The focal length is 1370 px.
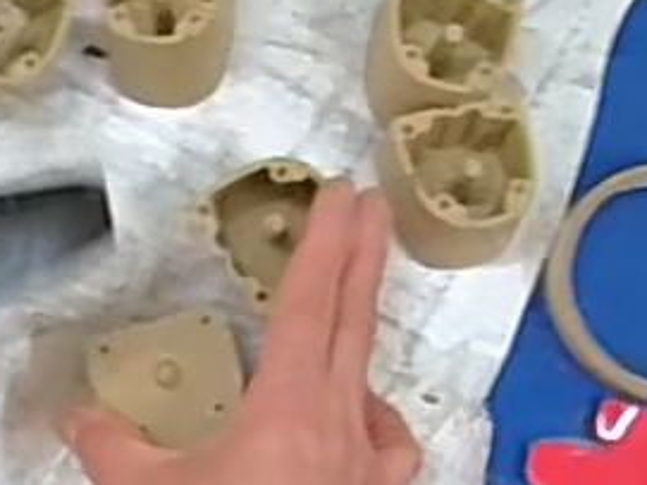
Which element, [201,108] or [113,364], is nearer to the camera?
[113,364]

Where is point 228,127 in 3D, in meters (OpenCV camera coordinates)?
(-0.035, -0.042, 0.507)

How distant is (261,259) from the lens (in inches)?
19.41

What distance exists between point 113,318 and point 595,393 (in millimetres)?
175

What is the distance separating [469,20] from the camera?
1.667 ft

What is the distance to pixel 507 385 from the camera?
0.507 m

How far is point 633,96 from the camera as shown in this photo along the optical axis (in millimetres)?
530

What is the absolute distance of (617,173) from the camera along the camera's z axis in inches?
20.56

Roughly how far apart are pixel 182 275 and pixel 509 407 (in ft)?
0.411

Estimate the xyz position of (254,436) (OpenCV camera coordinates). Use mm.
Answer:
(-21, 58, 418)

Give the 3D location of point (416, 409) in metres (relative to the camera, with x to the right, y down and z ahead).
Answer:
(0.033, 0.060, 0.506)

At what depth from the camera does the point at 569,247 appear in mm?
514

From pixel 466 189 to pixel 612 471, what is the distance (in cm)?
11.1

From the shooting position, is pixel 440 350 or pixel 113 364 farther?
pixel 440 350

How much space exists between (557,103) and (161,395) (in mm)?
188

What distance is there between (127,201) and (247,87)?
62 millimetres

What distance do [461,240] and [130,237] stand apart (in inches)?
4.73

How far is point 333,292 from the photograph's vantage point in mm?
446

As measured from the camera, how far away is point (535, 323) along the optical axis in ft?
1.687

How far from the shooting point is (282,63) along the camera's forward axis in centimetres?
51.5
